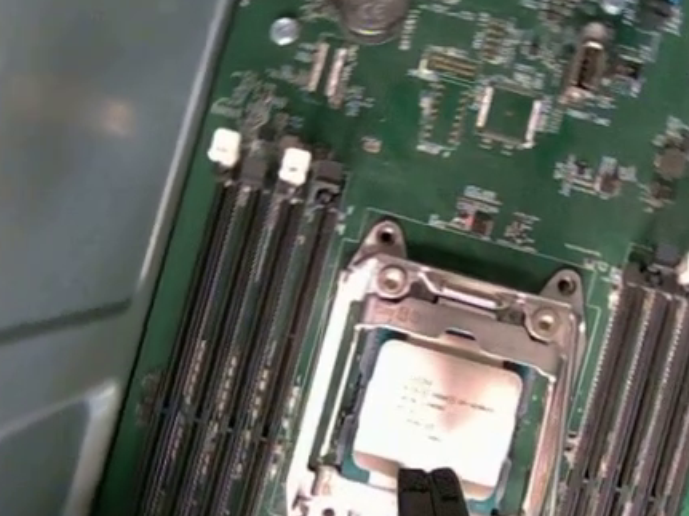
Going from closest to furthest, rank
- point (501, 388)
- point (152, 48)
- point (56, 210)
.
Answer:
point (56, 210) < point (152, 48) < point (501, 388)

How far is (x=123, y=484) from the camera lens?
19.8 cm

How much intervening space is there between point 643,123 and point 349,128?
0.293 feet

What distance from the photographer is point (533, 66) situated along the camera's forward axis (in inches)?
7.33

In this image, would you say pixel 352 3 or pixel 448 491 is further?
pixel 352 3

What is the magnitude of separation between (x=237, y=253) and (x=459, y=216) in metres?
0.067

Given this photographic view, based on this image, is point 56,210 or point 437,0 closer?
point 56,210

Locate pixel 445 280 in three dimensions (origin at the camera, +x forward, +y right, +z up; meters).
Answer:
(0.184, 0.030, -0.006)

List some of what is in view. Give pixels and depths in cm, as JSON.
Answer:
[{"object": "cpu cover", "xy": [456, 304], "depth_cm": 18.4}]

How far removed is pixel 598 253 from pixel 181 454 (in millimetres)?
138

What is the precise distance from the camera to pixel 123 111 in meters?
0.149

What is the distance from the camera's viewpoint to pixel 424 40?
189mm

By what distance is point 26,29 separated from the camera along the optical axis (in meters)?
0.106

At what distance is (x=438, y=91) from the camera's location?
0.189 m

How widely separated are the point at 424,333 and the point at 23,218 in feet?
0.351

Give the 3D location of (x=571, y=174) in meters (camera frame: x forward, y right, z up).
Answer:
(0.186, 0.069, 0.025)

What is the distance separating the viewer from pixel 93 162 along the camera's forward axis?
143 mm

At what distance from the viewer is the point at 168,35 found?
0.160 metres
